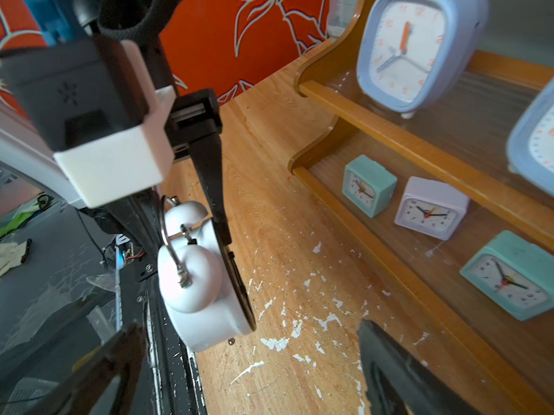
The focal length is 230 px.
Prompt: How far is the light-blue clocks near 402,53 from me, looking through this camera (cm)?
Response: 23.3 cm from the camera.

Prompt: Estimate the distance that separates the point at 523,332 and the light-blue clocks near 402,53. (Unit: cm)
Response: I'd say 29.3 cm.

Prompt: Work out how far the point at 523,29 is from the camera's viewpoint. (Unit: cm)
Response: It's roughly 28.1 cm from the lens.

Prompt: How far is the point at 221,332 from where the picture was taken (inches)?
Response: I'd say 5.8 in.

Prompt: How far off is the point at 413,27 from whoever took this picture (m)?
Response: 0.216 m.

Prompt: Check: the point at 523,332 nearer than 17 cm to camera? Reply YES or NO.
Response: NO

